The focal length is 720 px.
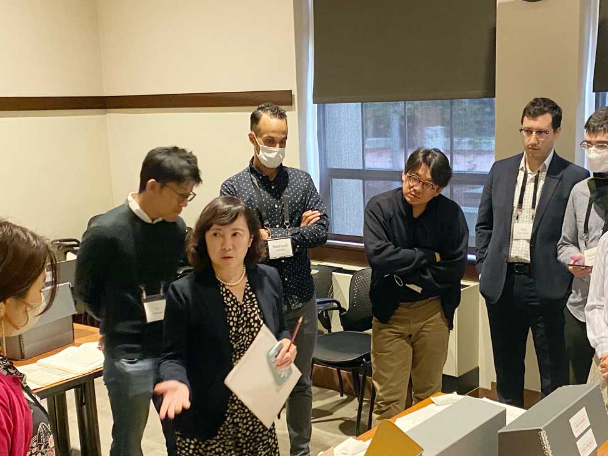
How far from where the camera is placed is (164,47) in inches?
210

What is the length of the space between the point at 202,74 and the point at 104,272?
2841mm

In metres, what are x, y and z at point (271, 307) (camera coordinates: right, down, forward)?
(-0.10, 0.25, 2.27)

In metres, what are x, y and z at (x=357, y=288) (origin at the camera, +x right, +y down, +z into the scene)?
(0.31, 0.35, 4.12)

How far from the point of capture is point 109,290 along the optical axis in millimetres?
2591

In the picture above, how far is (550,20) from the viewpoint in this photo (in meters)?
3.58

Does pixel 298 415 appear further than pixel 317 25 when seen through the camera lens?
No

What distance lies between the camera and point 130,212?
2.60 metres

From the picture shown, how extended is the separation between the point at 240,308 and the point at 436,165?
4.11 feet

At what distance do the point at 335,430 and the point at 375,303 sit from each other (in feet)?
3.46

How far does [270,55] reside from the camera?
475 centimetres

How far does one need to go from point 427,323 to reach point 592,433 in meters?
1.48

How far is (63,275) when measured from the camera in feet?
14.9

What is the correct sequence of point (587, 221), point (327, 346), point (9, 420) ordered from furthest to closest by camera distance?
1. point (327, 346)
2. point (587, 221)
3. point (9, 420)

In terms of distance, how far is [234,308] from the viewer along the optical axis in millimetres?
2180

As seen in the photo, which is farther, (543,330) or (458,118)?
(458,118)

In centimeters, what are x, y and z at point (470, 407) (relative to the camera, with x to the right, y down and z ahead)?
(43, 46, 180)

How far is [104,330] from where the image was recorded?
2647 millimetres

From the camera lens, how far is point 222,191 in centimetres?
335

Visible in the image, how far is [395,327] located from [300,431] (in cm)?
65

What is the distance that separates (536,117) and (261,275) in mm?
1661

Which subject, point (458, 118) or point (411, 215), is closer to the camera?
point (411, 215)

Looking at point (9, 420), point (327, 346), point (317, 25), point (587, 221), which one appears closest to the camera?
point (9, 420)
